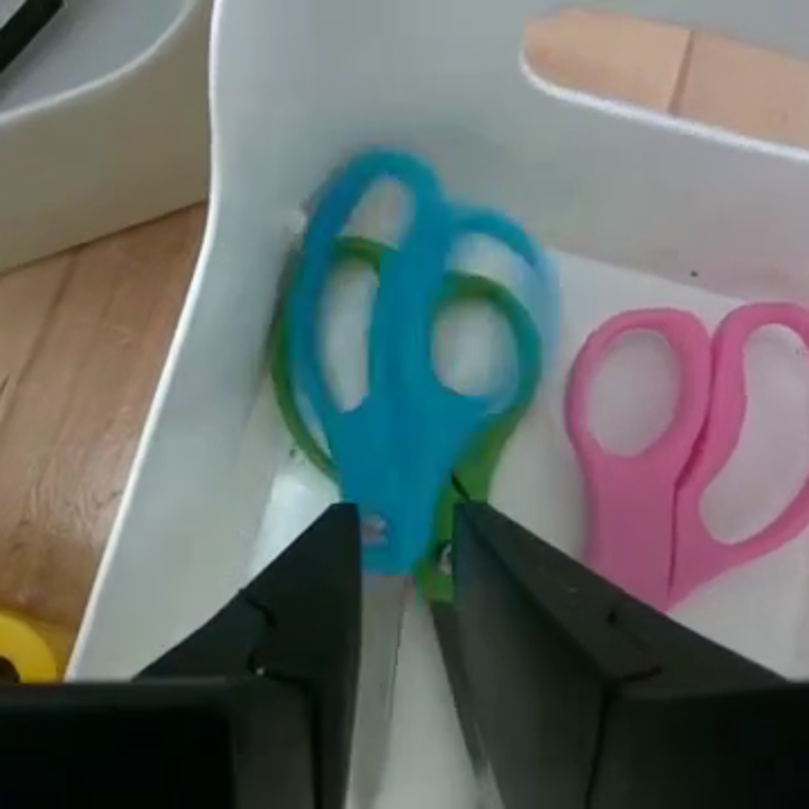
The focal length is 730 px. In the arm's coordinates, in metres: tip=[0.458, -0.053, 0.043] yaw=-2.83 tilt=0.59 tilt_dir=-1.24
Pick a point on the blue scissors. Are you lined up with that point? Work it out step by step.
Blue scissors: at (396, 439)
Where the gripper would land: (402, 551)
Error right in the image ≈ 0.000 m
Error up in the image ≈ 0.022 m
Image right, in the arm's axes = (cos(yaw), sin(yaw)) = (cos(-2.83), sin(-2.83)) = (-0.952, -0.307)
Image up, in the arm's axes = (-sin(yaw), cos(yaw)) = (0.307, -0.952)
Move = error right * image right + error up * image up = 0.000 * (-0.952, -0.307) + 0.022 * (0.307, -0.952) = (0.007, -0.021) m
Goal = tip + move = (0.458, -0.053) + (0.007, -0.021) = (0.465, -0.074) m
Length of the move = sqrt(0.007^2 + (-0.021)^2) = 0.022 m
Lined up (within 0.02 m)? 0.022 >= 0.02, so no
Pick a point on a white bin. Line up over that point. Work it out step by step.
White bin: at (691, 216)
Where the gripper would land: (402, 551)
Error right in the image ≈ 0.056 m
Error up in the image ≈ 0.062 m
Image right, in the arm's axes = (cos(yaw), sin(yaw)) = (cos(-2.83), sin(-2.83)) = (-0.952, -0.307)
Image up, in the arm's axes = (-sin(yaw), cos(yaw)) = (0.307, -0.952)
Move = error right * image right + error up * image up = 0.056 * (-0.952, -0.307) + 0.062 * (0.307, -0.952) = (-0.034, -0.076) m
Goal = tip + move = (0.458, -0.053) + (-0.034, -0.076) = (0.424, -0.129) m
Length of the move = sqrt((-0.034)^2 + (-0.076)^2) = 0.083 m
Lined up already (within 0.02 m)? 0.083 >= 0.02, so no
